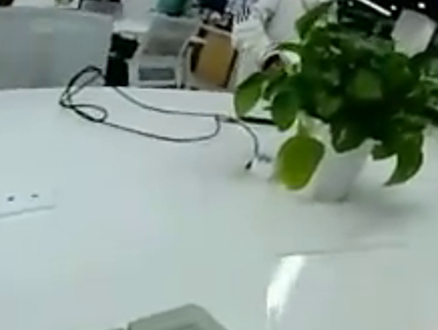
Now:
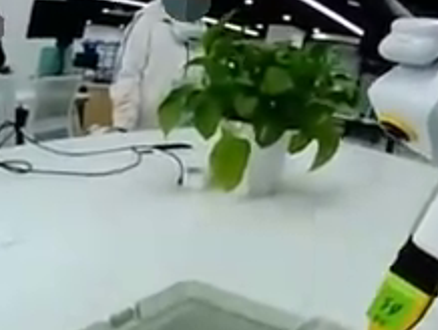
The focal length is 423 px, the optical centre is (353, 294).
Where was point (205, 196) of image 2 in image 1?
[269, 189]
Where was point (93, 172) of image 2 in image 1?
[164, 136]
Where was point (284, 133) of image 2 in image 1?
[365, 141]
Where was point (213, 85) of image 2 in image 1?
[301, 75]
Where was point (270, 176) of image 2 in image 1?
[344, 180]
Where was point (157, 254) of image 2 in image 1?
[188, 253]
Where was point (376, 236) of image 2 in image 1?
[434, 276]
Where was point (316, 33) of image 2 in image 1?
out of view
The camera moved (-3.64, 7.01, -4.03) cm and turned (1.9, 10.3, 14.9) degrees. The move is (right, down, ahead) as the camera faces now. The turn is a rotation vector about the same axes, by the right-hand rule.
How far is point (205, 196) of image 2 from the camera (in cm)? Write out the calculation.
Match in image 1: (269, 189)
Lens distortion: too large to triangulate
Depth: about 65.2 cm
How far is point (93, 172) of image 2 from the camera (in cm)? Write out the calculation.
Match in image 1: (164, 136)
Lens distortion: too large to triangulate
Depth: about 66.5 cm
